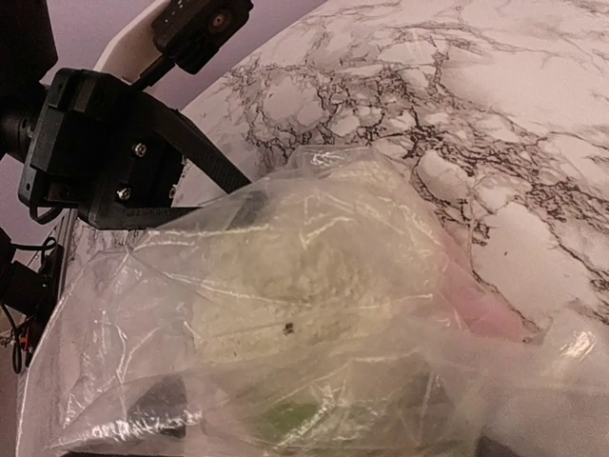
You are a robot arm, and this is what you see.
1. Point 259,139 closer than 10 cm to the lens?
no
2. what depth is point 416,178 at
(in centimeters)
Looks like 17.3 cm.
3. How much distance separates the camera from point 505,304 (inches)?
Estimated at 4.5 in.
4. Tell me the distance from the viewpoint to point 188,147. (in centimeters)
Maybe 13.4 cm.
